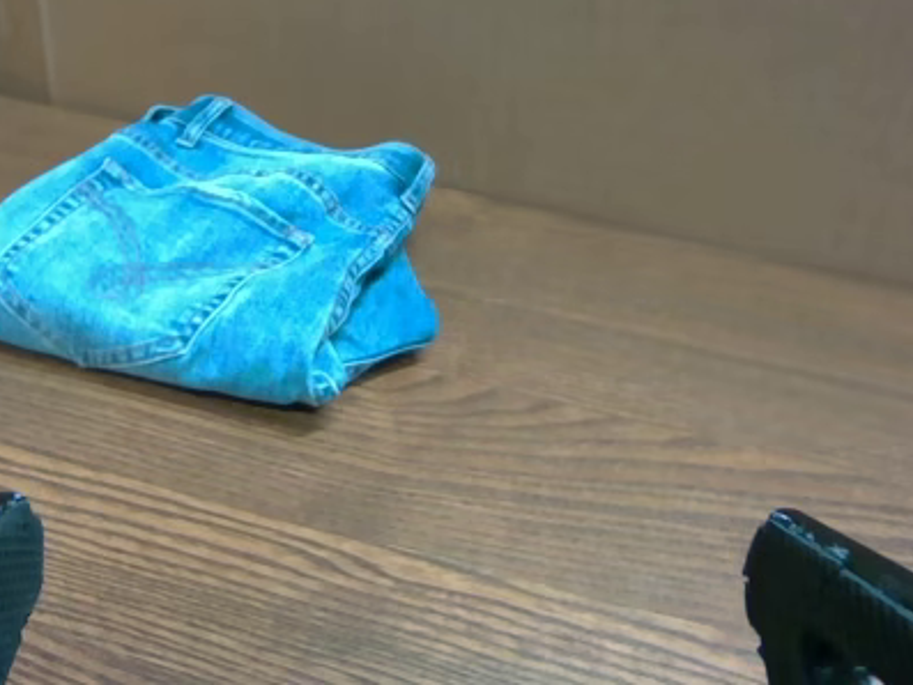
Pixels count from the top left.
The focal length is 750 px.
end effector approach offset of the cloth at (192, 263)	28 centimeters
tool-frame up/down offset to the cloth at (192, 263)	Down 9 centimeters
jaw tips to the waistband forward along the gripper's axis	42 centimeters
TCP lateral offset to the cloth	Left 11 centimeters
